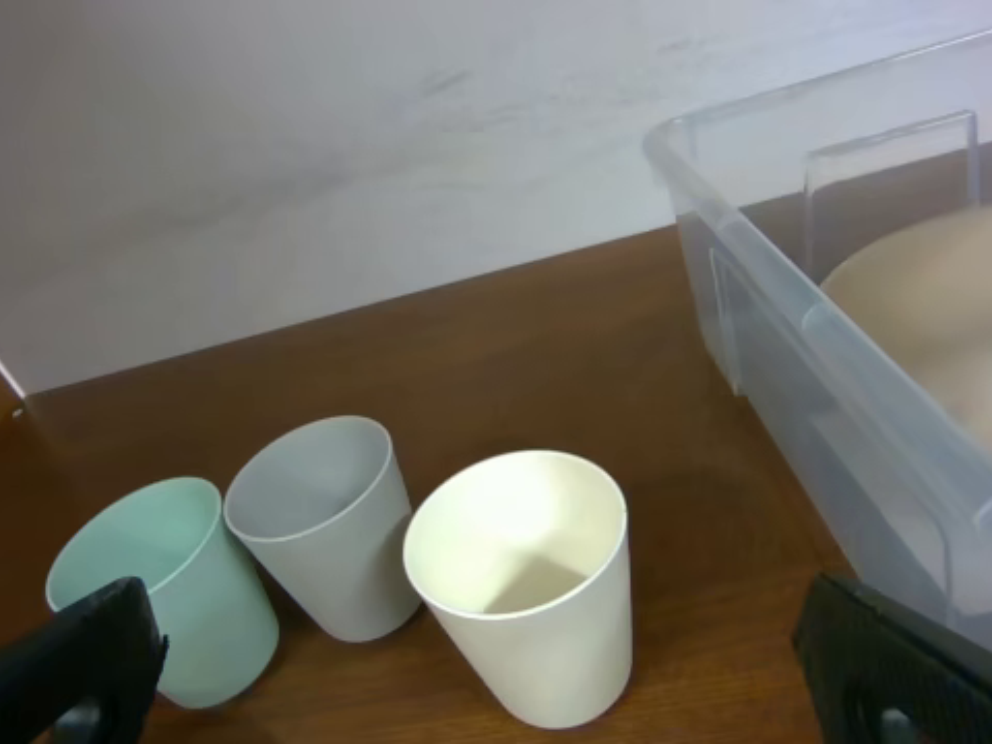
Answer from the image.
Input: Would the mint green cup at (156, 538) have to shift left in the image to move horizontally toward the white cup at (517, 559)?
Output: no
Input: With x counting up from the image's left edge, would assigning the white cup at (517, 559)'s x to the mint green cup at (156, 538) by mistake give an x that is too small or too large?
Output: too large
